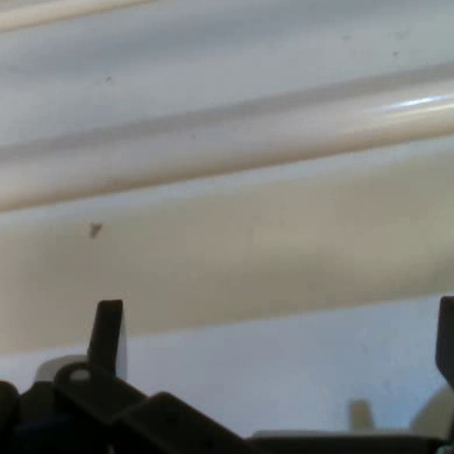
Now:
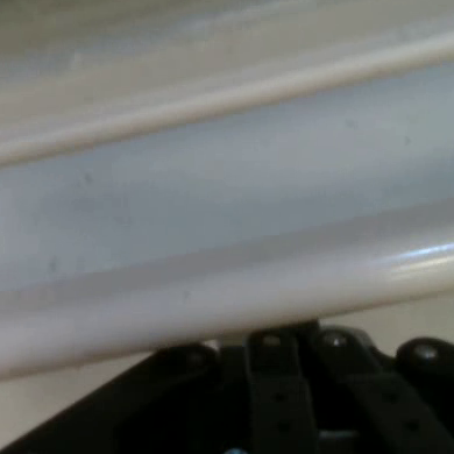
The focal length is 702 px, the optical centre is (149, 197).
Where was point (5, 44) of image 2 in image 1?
out of view
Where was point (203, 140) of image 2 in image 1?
[212, 47]
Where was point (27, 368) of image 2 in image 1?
[62, 193]
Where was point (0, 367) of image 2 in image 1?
[42, 190]
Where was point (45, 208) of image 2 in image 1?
[70, 103]
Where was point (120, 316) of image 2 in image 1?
[136, 155]
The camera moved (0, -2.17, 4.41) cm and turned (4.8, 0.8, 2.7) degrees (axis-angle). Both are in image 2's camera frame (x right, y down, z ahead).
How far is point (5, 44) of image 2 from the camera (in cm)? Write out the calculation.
Match in image 1: out of view, so can't triangulate
Estimated depth ≈ 39.2 cm
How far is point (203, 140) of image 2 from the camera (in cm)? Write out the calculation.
Match in image 1: (212, 47)
Lens distortion: small
With the camera's turn undone = (212, 47) rotated by (-4.8, -0.8, -2.7) degrees = (196, 105)
Parallax in y = 105 − 140 = -35 px
Pixels from centre = 105 − 197 = -92 px
Depth = (focal length × move down − pixels from centre × move ahead) ÷ parallax = (702 × (-2.17) − (-92) × 4.41) ÷ (-35) = (-1523.34 − (-405.72)) ÷ (-35) = -1117.62 ÷ (-35) = 31.9 cm
